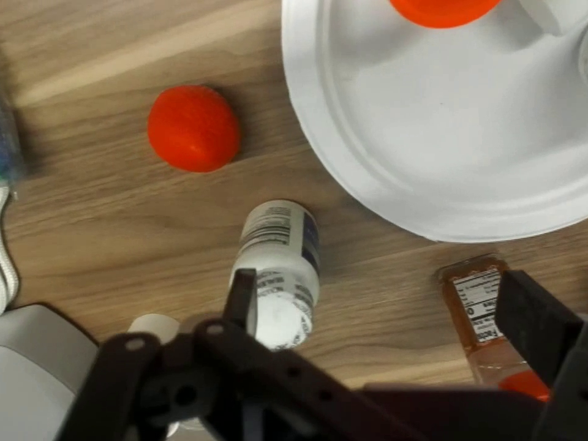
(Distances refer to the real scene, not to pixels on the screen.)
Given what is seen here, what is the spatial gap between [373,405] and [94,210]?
9.70 inches

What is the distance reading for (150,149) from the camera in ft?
0.85

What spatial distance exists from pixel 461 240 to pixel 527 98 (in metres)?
0.08

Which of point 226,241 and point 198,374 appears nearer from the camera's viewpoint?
point 198,374

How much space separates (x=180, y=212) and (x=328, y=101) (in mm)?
116

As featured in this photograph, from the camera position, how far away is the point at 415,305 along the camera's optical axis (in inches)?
12.09

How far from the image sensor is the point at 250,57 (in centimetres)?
23.1

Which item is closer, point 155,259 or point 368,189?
point 368,189

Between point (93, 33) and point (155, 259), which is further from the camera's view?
point (155, 259)

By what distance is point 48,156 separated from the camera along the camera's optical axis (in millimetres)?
263

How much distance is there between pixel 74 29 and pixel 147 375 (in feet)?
0.66

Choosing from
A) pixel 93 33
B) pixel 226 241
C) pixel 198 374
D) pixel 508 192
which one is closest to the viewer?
pixel 198 374

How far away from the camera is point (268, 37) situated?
226 mm

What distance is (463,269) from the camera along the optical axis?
0.28 meters

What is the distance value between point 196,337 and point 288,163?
16.1cm

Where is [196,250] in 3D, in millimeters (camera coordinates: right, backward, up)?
(-63, -291, -19)

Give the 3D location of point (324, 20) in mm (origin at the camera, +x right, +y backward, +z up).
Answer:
(14, -206, 91)

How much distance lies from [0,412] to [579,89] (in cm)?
36.2

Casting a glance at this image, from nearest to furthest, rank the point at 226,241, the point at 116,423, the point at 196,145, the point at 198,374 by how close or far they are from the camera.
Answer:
the point at 116,423 → the point at 198,374 → the point at 196,145 → the point at 226,241

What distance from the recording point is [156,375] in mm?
104

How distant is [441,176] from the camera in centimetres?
25.5

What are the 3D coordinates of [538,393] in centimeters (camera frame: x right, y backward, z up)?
(10.7, -19.7, -7.6)

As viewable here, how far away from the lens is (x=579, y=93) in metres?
0.23
